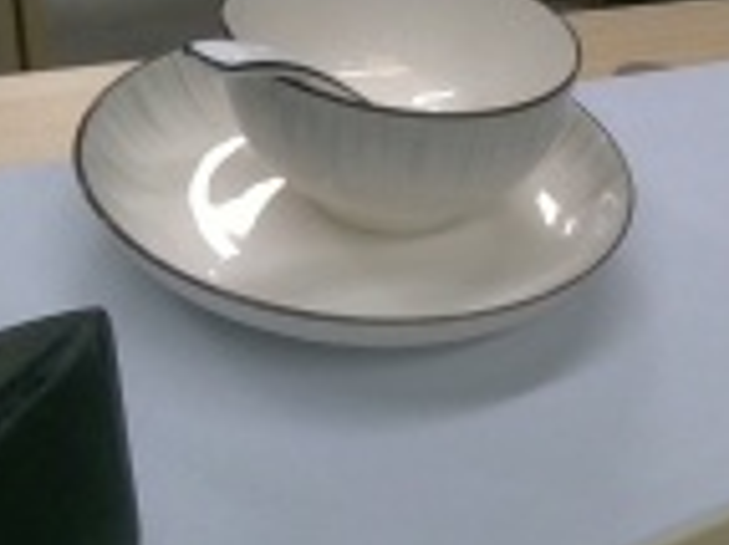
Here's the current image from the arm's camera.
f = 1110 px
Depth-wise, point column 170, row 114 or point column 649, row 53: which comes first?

Point column 170, row 114.

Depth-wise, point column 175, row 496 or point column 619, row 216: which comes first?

Point column 175, row 496.

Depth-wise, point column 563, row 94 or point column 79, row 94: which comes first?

Point column 563, row 94.

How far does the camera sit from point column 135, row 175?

Approx. 377 millimetres.

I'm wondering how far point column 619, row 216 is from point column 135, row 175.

Approx. 158 millimetres.

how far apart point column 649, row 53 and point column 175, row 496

Approx. 382 millimetres.

